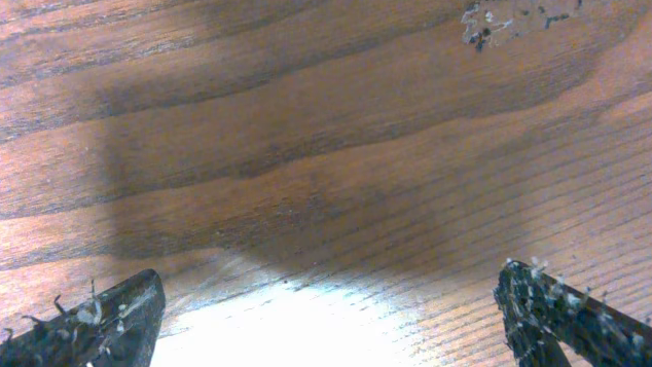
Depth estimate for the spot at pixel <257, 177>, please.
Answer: 10.6 centimetres
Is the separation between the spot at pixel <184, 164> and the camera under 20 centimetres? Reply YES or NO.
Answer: YES
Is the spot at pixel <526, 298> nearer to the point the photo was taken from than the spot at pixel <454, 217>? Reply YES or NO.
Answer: YES
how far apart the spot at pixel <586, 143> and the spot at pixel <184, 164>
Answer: 13.8 centimetres
